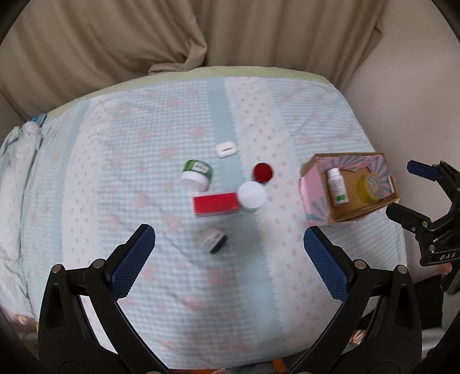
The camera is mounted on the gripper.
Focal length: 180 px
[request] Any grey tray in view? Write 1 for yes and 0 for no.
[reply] 0
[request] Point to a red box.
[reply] (216, 203)
